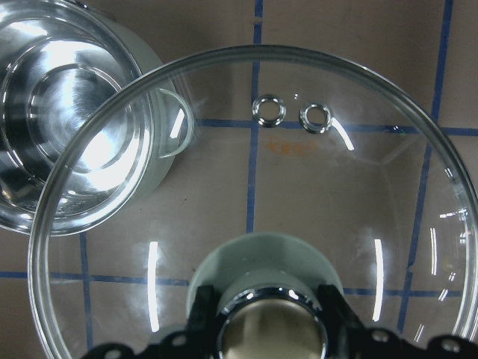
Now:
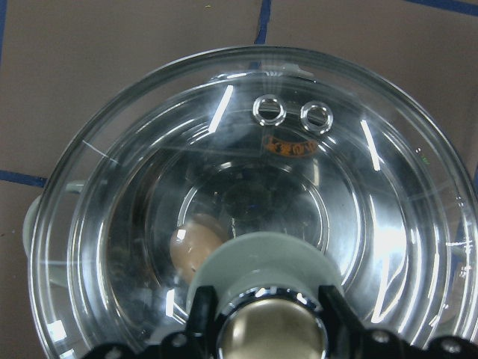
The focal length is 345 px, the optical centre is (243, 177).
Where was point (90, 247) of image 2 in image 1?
out of view
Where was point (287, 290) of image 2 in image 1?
moved
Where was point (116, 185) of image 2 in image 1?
out of view
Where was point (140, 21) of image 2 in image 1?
out of view
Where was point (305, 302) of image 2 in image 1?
moved
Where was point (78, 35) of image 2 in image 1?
out of view
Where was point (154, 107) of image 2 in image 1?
out of view
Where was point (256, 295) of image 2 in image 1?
moved
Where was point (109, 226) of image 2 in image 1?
out of view
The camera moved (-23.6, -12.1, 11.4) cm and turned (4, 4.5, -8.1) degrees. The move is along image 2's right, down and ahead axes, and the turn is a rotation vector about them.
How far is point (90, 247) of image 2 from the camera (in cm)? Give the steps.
Match in image 1: out of view, so can't triangulate
Depth ≈ 21.4 cm
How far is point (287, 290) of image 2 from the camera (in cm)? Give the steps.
Match in image 1: it moved, so can't triangulate
Depth ≈ 13.3 cm
